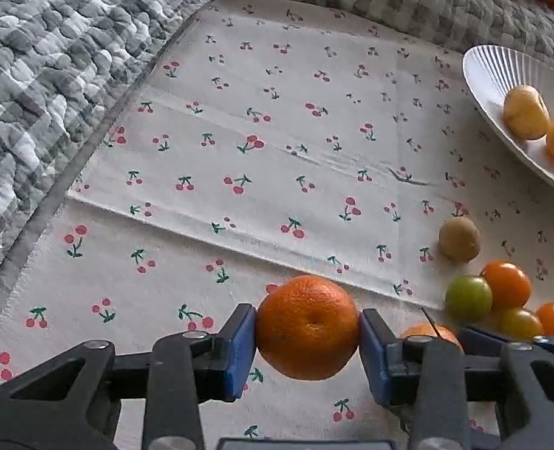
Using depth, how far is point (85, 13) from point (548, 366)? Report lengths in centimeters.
30.9 centimeters

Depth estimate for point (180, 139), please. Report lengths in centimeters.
28.3 centimeters

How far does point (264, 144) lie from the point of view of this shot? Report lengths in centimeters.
29.7 centimeters

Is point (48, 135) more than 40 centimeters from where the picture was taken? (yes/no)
no

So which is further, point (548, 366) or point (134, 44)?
point (134, 44)

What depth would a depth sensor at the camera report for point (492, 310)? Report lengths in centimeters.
25.1 centimeters

